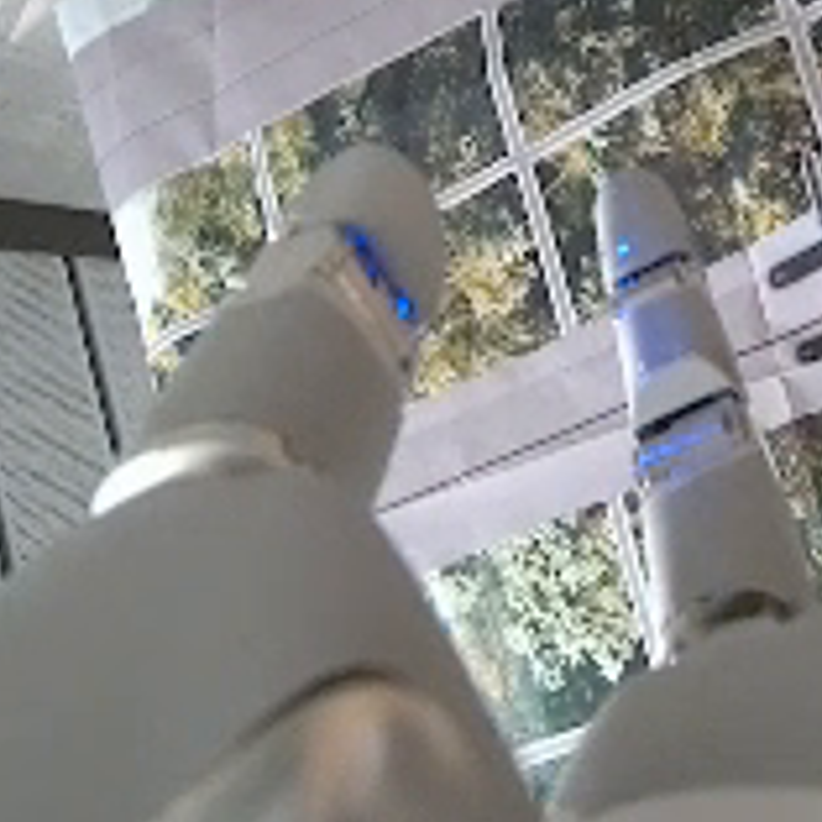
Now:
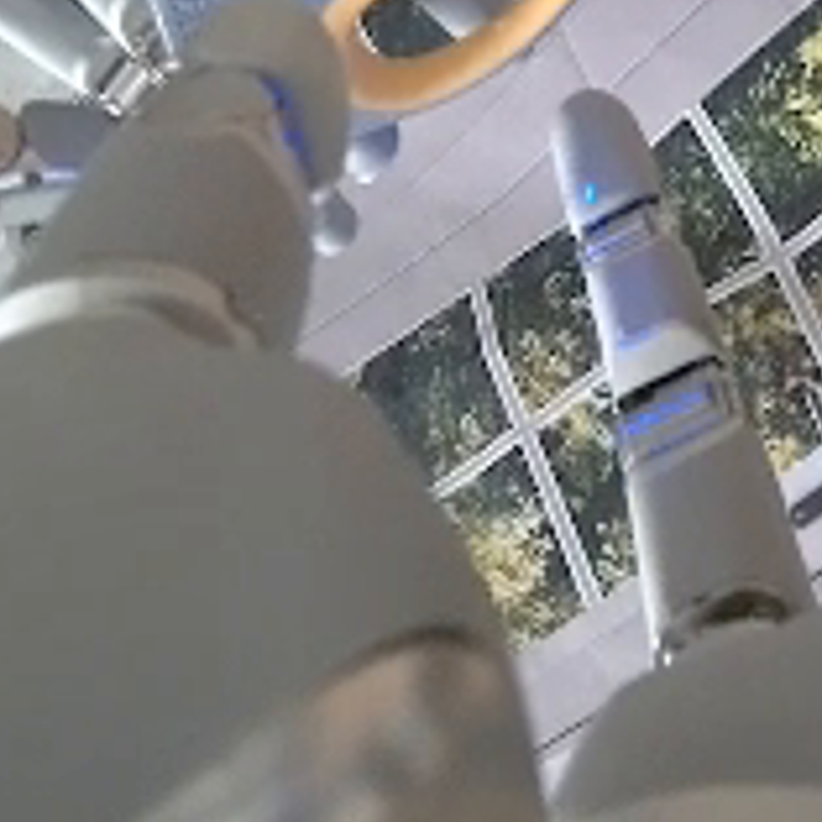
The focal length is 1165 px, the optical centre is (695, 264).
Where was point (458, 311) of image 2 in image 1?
[466, 32]
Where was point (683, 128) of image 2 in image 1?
out of view
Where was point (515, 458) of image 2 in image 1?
[509, 185]
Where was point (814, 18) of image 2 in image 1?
out of view
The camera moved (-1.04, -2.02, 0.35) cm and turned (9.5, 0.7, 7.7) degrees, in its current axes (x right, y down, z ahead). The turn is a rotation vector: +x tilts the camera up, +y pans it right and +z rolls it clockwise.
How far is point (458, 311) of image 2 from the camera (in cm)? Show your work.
In image 1: (466, 32)
Lens distortion: small, but non-square pixels can throw off triangulation
Estimated depth ≈ 81.4 cm
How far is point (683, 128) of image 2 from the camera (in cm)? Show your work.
In image 1: out of view, so can't triangulate
Estimated depth ≈ 77.1 cm
